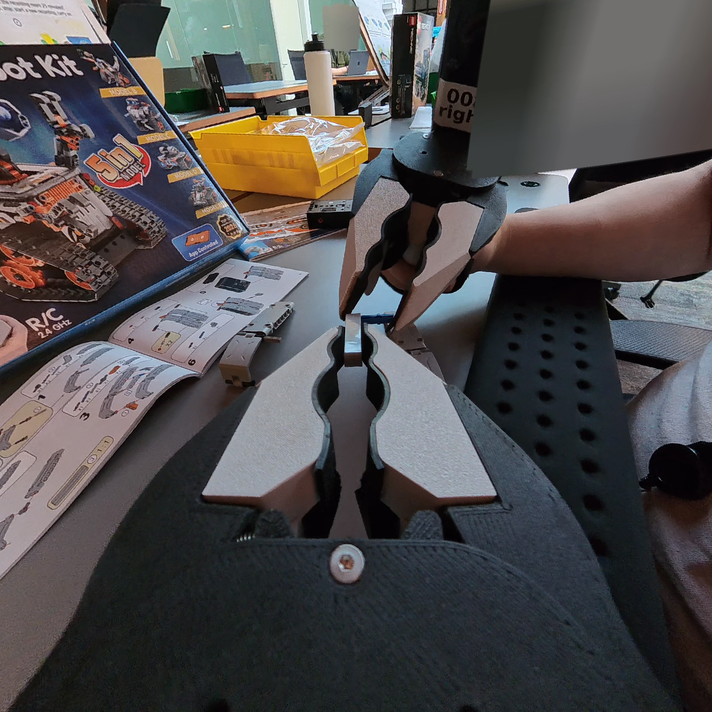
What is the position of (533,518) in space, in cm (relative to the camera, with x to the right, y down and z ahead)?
(3.6, 3.3, 6.0)

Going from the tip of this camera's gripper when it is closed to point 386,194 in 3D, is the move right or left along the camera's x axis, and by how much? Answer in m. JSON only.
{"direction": "right", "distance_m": 0.019}

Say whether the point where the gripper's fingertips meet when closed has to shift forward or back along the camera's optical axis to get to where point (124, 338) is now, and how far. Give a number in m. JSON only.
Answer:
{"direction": "forward", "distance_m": 0.140}

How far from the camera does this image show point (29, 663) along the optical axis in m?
0.137

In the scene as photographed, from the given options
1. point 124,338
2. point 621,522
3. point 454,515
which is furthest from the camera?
point 124,338

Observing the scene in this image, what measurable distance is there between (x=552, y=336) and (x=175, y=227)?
1.277 ft

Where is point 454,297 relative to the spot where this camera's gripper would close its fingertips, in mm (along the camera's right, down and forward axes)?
(107, -48, 170)

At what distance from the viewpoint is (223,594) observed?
47mm

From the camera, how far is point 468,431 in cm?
7.9

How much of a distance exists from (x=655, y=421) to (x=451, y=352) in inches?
5.90

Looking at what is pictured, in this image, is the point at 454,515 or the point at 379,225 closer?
the point at 454,515

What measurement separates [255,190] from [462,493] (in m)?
0.705

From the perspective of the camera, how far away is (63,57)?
0.285 m

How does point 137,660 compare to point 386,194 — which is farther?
point 386,194

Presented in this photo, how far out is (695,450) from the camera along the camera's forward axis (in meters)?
0.173

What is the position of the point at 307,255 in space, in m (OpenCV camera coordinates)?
(-0.066, -0.137, 0.409)

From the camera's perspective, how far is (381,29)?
1.136 meters

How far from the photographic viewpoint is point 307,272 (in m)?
0.374

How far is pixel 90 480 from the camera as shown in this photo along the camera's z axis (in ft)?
0.632

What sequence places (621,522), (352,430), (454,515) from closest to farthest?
(454,515) < (621,522) < (352,430)

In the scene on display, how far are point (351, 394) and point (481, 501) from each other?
177 mm

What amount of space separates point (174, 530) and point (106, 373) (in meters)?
0.249

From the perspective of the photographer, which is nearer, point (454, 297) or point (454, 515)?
point (454, 515)

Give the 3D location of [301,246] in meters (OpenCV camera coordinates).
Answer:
(-0.079, -0.159, 0.433)

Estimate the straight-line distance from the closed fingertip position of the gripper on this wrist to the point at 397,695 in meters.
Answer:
0.129

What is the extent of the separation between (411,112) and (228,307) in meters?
1.205

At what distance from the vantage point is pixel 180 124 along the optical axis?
62.33 inches
